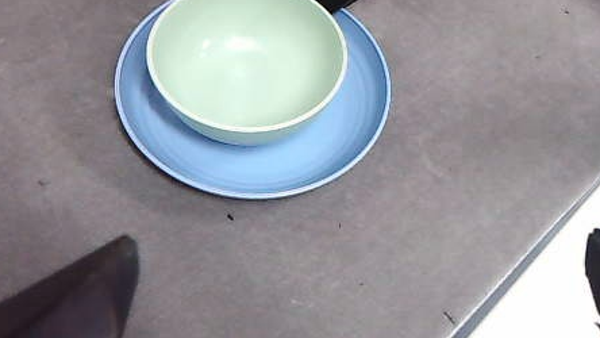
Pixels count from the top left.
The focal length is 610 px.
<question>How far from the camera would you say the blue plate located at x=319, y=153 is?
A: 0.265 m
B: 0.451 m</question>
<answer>B: 0.451 m</answer>
